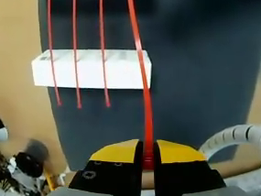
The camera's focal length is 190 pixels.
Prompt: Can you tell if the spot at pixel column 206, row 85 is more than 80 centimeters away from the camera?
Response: nope

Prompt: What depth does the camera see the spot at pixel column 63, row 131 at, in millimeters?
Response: 641 millimeters

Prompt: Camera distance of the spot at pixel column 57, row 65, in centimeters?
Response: 41.6 centimeters

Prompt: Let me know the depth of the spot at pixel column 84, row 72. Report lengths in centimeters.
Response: 42.5 centimeters

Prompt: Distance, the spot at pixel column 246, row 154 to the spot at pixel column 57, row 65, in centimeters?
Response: 223.5 centimeters

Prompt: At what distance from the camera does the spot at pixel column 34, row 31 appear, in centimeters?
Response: 121.5 centimeters

